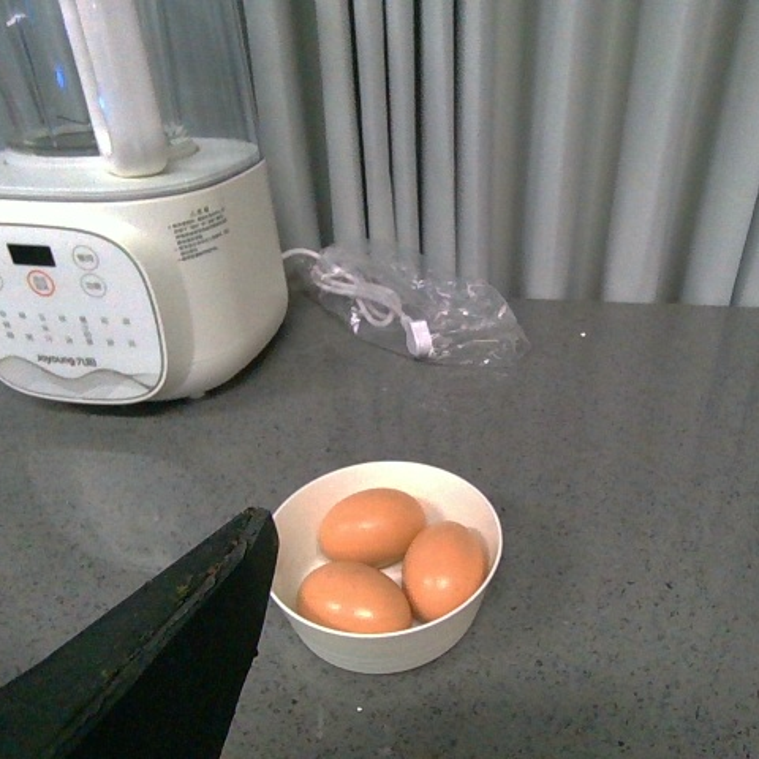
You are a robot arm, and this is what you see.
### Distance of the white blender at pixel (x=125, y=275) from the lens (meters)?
The camera sees the white blender at pixel (x=125, y=275) at a depth of 0.40 m.

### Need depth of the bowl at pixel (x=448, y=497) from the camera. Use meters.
The estimated depth of the bowl at pixel (x=448, y=497) from the camera is 0.35 m.

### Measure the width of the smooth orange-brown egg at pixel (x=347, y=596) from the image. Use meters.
The physical width of the smooth orange-brown egg at pixel (x=347, y=596) comes out to 0.03 m.

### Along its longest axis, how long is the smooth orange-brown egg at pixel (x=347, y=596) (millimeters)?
Taking its longest dimension, the smooth orange-brown egg at pixel (x=347, y=596) measures about 53 mm.

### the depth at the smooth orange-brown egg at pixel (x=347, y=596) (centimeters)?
The range from the camera to the smooth orange-brown egg at pixel (x=347, y=596) is 28 cm.

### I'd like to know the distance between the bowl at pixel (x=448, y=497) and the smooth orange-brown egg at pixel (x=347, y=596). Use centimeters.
The distance of the bowl at pixel (x=448, y=497) from the smooth orange-brown egg at pixel (x=347, y=596) is about 9 cm.

